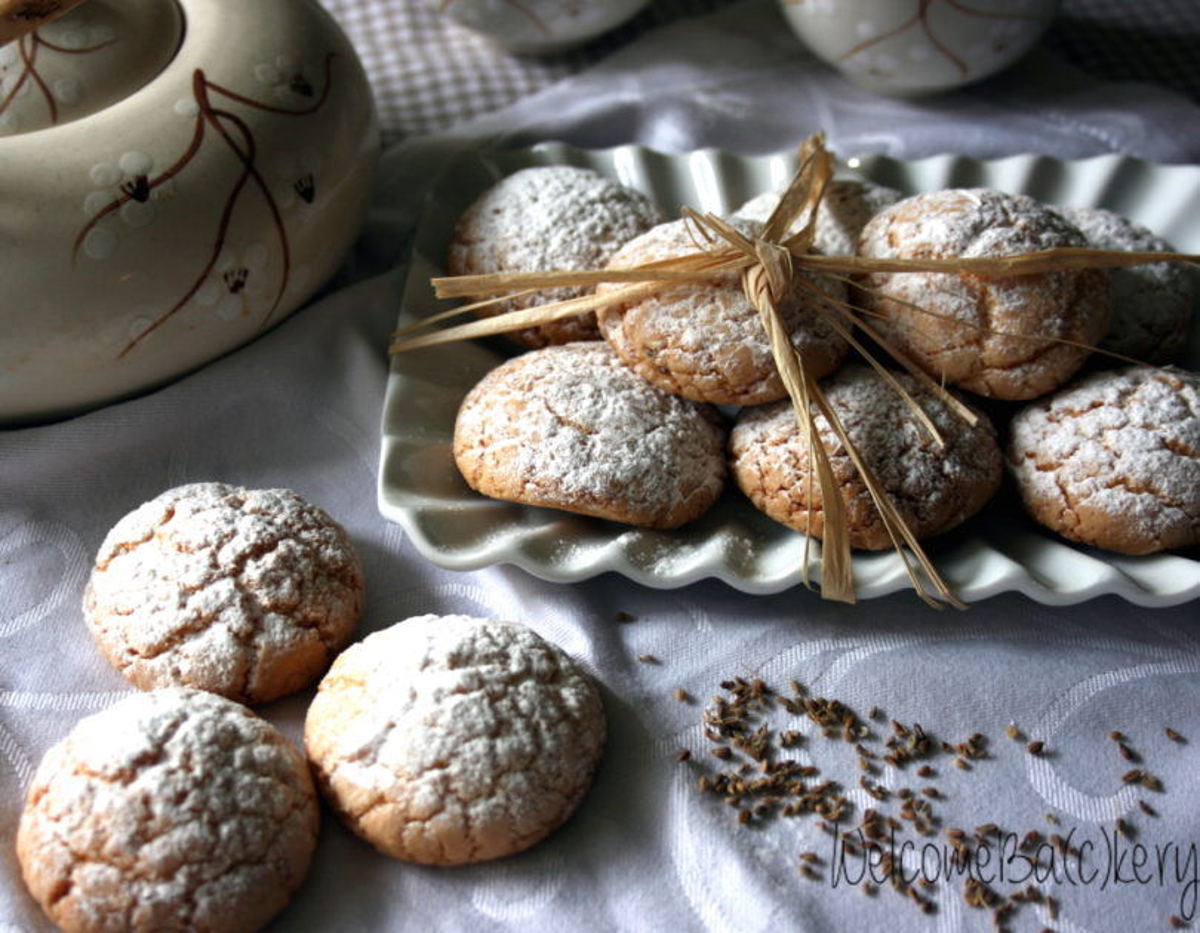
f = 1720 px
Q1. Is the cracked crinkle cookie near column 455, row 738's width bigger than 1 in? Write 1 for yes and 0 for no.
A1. 1

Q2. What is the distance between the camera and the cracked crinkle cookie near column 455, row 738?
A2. It's roughly 28.1 cm from the lens.

